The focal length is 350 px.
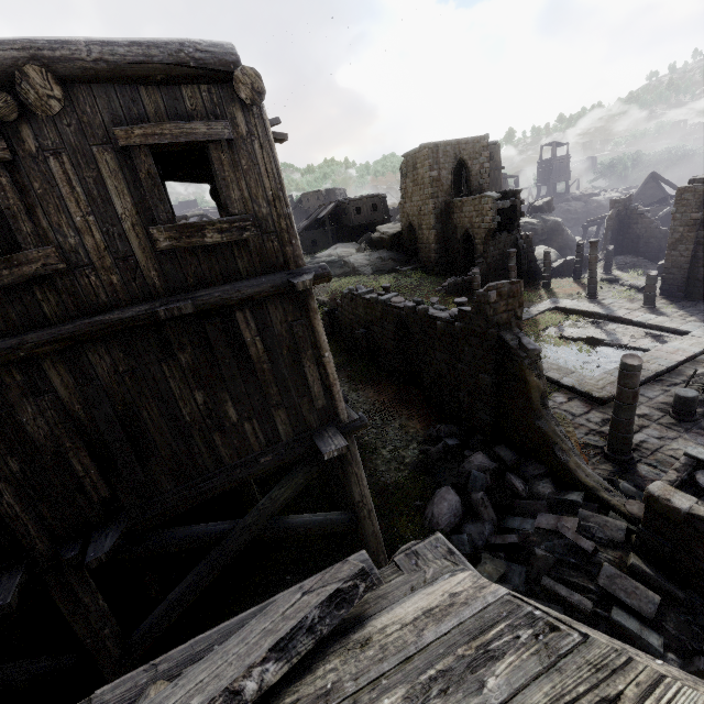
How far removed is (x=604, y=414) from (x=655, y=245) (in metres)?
27.1

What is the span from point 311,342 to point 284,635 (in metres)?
4.43

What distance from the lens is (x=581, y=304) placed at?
899 inches

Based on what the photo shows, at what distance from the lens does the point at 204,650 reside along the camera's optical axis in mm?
2145

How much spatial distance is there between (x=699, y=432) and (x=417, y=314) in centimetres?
977

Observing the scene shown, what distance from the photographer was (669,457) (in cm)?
1062

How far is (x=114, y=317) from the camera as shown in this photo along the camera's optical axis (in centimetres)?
451

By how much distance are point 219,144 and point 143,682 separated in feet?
17.4

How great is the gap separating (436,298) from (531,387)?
585 inches

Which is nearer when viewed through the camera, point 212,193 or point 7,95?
point 7,95

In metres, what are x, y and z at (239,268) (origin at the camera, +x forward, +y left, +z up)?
(5.14, 1.65, 1.21)

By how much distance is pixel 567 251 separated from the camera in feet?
127

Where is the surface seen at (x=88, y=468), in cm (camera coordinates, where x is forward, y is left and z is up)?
(477, 357, -157)

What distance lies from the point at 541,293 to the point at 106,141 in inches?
1093

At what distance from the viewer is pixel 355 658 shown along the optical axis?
5.57 ft

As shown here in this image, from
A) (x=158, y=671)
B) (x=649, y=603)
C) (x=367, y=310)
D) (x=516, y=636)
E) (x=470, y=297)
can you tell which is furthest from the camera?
(x=470, y=297)

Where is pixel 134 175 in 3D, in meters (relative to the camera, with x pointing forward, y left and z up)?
(4.34, 2.68, 2.18)

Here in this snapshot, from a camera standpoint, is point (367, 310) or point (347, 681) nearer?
point (347, 681)

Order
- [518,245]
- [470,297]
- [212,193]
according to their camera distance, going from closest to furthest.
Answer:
[212,193] < [470,297] < [518,245]

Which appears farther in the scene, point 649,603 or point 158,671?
point 649,603

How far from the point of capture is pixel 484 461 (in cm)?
1005

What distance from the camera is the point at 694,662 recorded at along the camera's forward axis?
5.84 metres

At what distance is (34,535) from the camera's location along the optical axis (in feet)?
15.4
